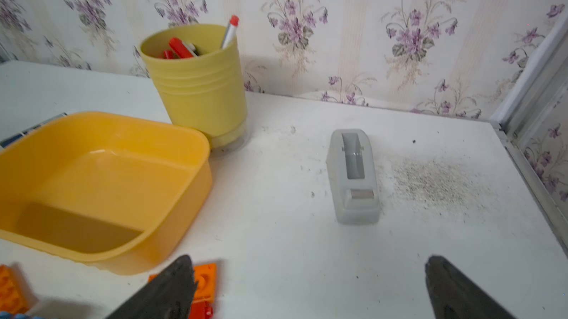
### The orange lego at pixel (205, 271), the yellow tub at pixel (200, 84): which is nearer to the fingertips?
1) the yellow tub
2) the orange lego
2

